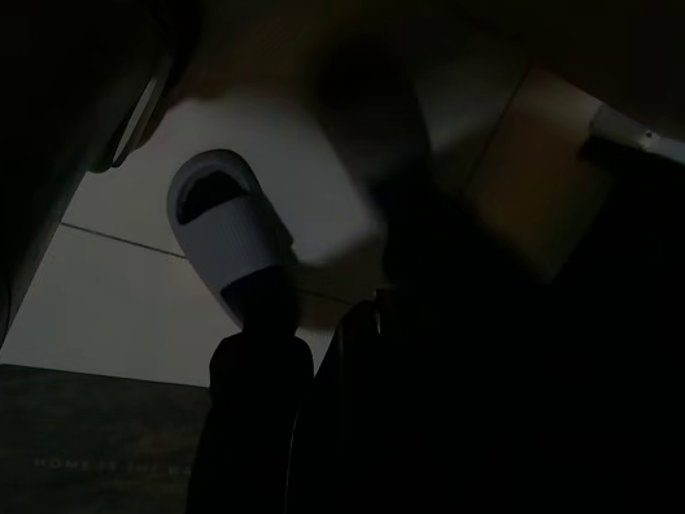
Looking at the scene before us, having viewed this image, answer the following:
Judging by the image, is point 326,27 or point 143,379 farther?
point 143,379

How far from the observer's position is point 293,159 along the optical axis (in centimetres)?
58.1

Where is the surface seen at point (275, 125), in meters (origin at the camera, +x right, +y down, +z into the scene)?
(-0.072, -0.142, 0.557)

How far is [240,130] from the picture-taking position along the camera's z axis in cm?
55.4

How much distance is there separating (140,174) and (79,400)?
1.190 ft

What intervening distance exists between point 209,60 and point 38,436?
1.905ft

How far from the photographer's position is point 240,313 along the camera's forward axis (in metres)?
0.54

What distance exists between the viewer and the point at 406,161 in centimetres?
61.2

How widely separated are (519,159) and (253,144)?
14.08 inches

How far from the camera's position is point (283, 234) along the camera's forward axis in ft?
2.06

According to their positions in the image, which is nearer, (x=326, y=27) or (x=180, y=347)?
(x=326, y=27)

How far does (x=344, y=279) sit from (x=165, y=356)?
264mm

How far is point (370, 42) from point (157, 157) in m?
0.26

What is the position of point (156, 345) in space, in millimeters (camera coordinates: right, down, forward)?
(-246, 116, 696)

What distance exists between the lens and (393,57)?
0.56m

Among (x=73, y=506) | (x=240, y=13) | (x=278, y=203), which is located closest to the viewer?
(x=240, y=13)

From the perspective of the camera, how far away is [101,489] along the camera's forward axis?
2.705 feet

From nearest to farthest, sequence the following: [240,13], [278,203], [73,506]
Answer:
[240,13] → [278,203] → [73,506]

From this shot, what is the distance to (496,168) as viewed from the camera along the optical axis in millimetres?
694

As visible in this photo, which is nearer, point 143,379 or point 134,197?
point 134,197

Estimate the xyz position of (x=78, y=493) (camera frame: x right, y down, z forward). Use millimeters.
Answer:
(-405, 362, 813)

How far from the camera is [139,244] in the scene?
60.2 centimetres
